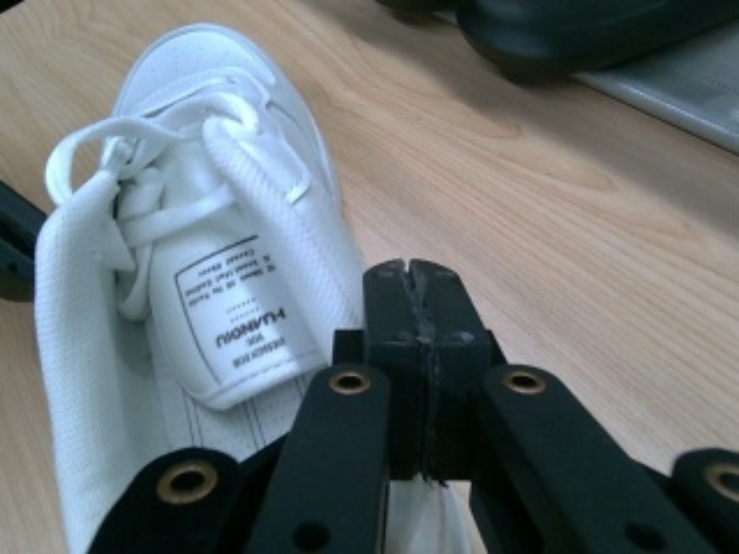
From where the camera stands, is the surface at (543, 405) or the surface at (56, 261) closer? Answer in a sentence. The surface at (543, 405) is the nearer one.
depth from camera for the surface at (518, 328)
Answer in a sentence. The depth is 19 centimetres.
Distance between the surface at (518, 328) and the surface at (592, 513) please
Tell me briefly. Looks like 14 centimetres.
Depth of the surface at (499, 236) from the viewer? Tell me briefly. Maybe 21 centimetres.
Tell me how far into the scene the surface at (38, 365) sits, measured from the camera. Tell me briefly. Roughly 22 centimetres from the viewpoint.
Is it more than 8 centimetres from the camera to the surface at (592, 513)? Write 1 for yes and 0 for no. 0
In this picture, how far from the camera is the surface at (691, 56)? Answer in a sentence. The surface at (691, 56) sits about 23 centimetres away.
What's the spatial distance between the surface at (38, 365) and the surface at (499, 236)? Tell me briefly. Close to 21 centimetres.
